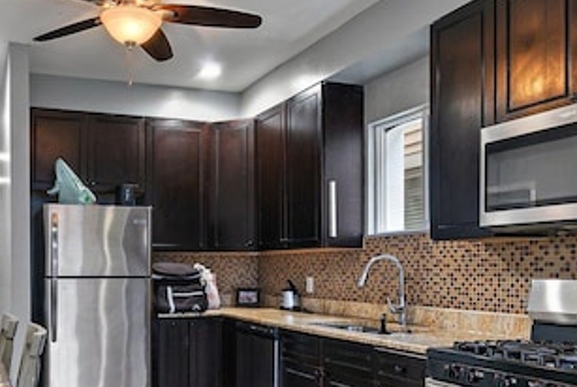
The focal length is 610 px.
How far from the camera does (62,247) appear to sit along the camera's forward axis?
3.84 m

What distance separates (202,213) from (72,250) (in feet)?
4.23

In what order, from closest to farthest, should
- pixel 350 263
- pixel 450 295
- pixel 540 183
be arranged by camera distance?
pixel 540 183 → pixel 450 295 → pixel 350 263

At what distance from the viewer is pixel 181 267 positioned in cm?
444

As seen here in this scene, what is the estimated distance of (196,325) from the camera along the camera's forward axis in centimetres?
442

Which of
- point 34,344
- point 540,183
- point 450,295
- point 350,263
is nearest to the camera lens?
point 34,344

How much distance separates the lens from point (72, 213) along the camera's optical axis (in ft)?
12.8

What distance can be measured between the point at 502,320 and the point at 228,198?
241cm

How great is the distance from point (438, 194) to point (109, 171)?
2.53 metres

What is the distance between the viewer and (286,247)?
437cm

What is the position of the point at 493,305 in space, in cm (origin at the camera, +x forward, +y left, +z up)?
(325, -99, -57)

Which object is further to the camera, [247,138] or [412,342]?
[247,138]

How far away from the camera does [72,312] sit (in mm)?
3843

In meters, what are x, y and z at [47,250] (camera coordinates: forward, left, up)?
(3.81, 1.58, -0.37)

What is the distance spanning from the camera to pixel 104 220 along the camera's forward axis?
13.1 feet

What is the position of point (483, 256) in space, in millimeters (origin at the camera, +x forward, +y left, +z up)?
(3332, -957, -333)

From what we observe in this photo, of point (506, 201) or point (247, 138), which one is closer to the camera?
point (506, 201)

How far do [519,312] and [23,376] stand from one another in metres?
2.32

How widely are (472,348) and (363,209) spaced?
69.4 inches

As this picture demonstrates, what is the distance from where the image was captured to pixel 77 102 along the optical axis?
15.3ft

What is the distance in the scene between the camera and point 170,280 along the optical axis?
440cm

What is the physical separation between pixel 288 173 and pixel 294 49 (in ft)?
2.79

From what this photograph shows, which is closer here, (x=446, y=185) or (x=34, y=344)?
(x=34, y=344)
